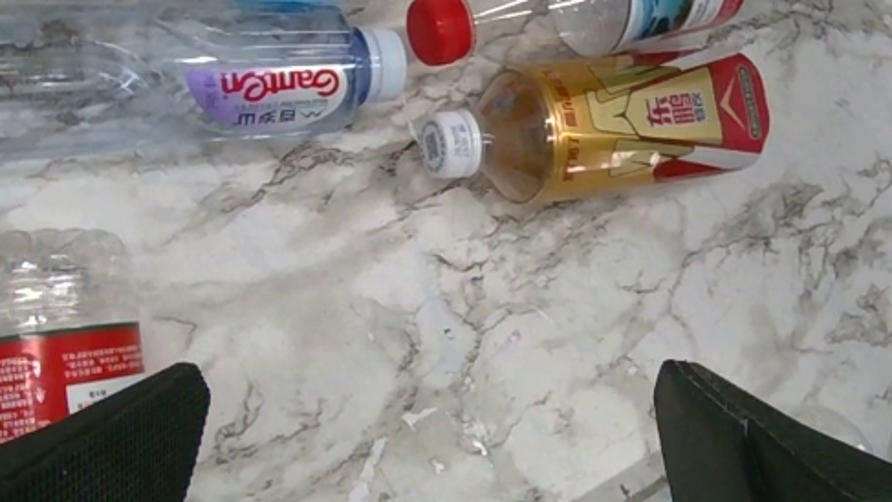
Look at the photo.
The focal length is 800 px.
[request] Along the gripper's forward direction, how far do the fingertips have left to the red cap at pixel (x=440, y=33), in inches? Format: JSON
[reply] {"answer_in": 9.2}
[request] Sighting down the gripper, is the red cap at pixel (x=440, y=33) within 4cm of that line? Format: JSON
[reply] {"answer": false}
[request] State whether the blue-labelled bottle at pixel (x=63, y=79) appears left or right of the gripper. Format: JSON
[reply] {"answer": "left"}
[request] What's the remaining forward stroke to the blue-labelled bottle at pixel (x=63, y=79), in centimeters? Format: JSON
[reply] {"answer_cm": 17.7}
